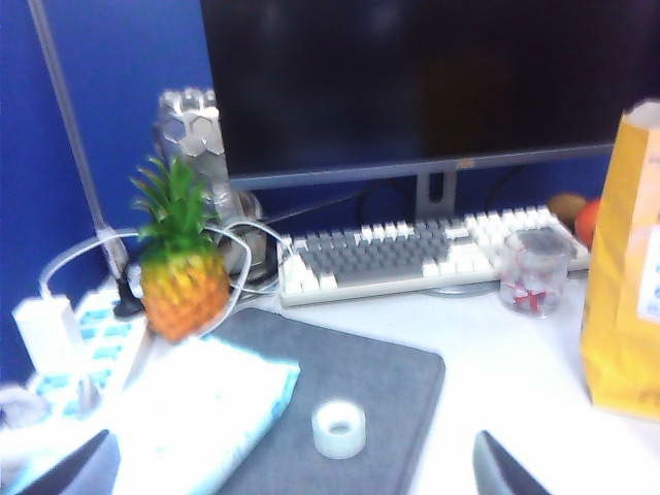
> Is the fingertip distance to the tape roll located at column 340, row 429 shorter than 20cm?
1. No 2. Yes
1
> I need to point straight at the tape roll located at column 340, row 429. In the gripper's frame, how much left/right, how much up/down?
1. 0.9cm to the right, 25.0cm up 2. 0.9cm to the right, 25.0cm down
2
